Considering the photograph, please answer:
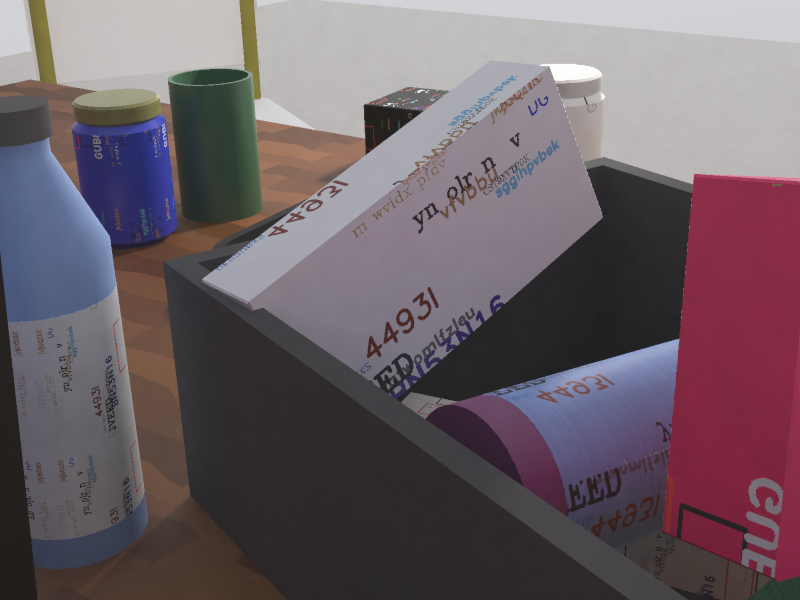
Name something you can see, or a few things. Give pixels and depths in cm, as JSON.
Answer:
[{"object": "bottle", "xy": [65, 353], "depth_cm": 45.1}, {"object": "mug", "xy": [216, 144], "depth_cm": 88.1}]

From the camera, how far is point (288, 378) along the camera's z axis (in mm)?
408

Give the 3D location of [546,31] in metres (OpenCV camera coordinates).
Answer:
(0.706, -1.293, 5.417)

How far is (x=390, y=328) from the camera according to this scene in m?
0.480

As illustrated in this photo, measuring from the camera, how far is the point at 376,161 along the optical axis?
491 millimetres

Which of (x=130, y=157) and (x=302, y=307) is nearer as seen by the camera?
(x=302, y=307)

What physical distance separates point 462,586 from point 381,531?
0.045 meters

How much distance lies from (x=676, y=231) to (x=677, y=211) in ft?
0.035

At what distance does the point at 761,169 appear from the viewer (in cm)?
323.9

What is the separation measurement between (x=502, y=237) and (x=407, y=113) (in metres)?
0.490

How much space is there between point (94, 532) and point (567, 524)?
0.258 m

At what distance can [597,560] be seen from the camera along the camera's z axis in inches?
11.21

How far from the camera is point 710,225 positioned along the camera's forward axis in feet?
0.958

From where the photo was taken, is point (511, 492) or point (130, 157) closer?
point (511, 492)

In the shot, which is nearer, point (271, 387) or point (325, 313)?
point (271, 387)

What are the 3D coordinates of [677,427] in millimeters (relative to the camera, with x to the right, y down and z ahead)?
(75, 34, 304)

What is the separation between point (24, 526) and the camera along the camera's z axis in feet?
1.258

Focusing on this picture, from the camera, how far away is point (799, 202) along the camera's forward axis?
0.883 ft
